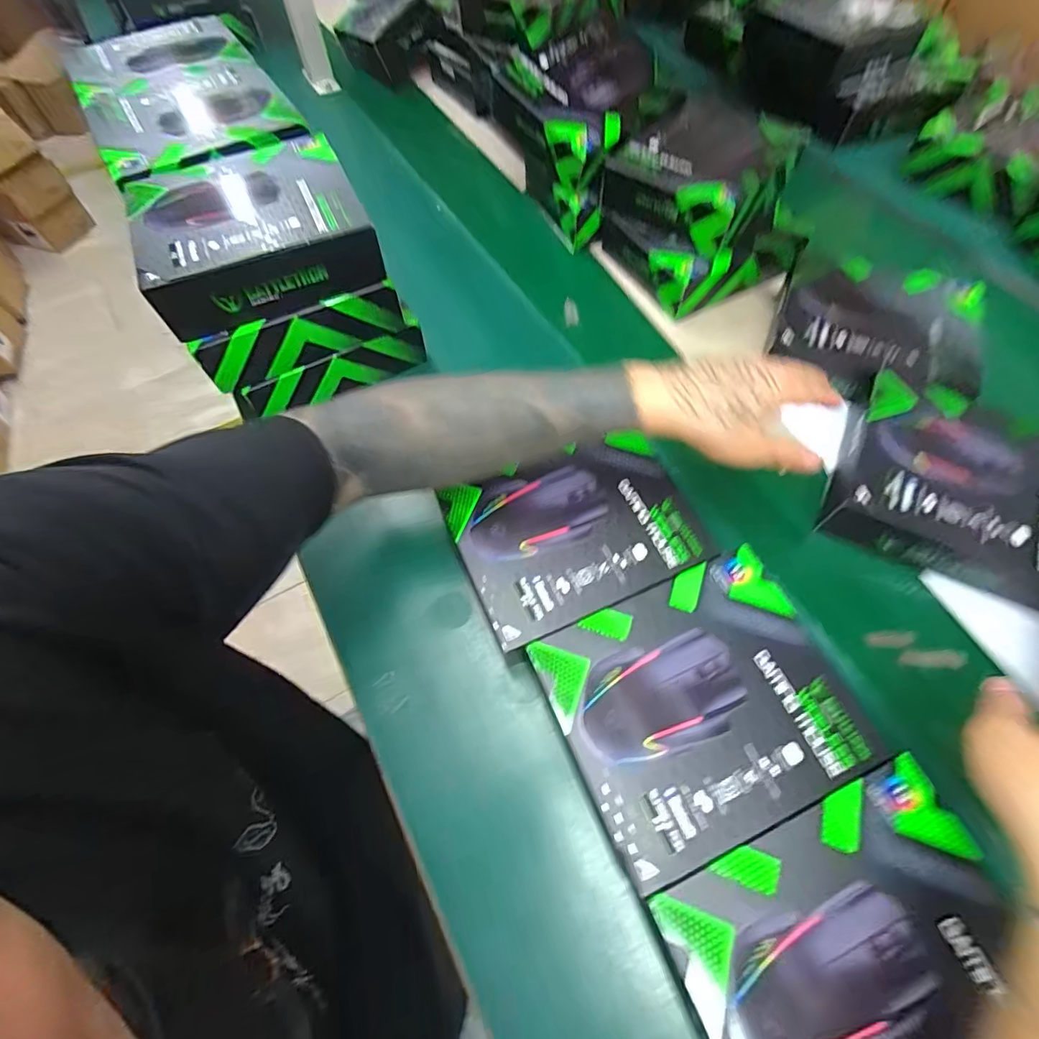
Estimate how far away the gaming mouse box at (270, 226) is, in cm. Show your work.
Opposite edges: (136, 279), (366, 212)
Physical size ≈ 21.1 cm
Apparent size = √((366 - 136)² + (279 - 212)²) = 240 px
Focal length ≈ 490 px
Distance from the camera = focal length × physical size / apparent size = 490 × 21.1 / 240 = 43.1 cm
